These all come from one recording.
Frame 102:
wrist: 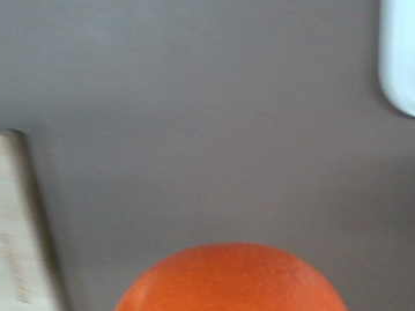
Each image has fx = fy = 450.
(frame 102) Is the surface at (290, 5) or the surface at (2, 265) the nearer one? The surface at (290, 5).
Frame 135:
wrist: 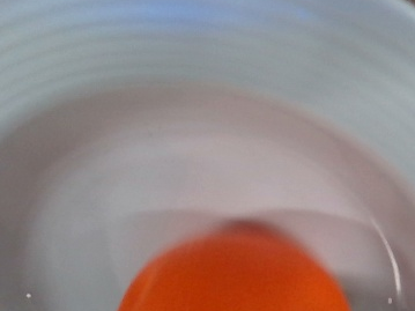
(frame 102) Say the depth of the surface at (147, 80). About 34.7 centimeters.
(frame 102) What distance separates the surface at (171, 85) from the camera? About 34.3 centimeters.
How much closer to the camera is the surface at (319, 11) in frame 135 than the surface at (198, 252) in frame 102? 4.0 centimeters.
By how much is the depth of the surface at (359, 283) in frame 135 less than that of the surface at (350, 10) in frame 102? 16.4 centimeters.
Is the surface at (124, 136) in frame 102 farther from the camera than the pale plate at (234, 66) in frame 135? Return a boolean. True
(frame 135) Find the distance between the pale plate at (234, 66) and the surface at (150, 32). About 1.9 centimeters.
